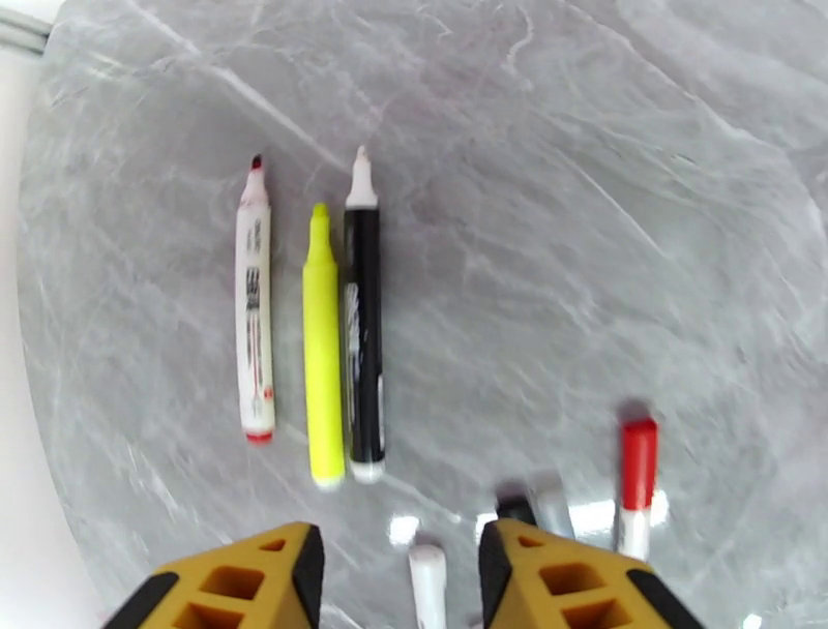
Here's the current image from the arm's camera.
Input: In the camera's view, which way, right or left, should the red-capped pen located at column 639, row 486 be pushed to move it away from the gripper?
Output: right
Input: If the white pen located at column 426, row 585 is tapped gently on its right side as the camera sees it, so it shifts a bit, are the red-capped pen located at column 639, row 486 and the white pen located at column 426, row 585 further apart or closer together afterwards?
Output: further apart
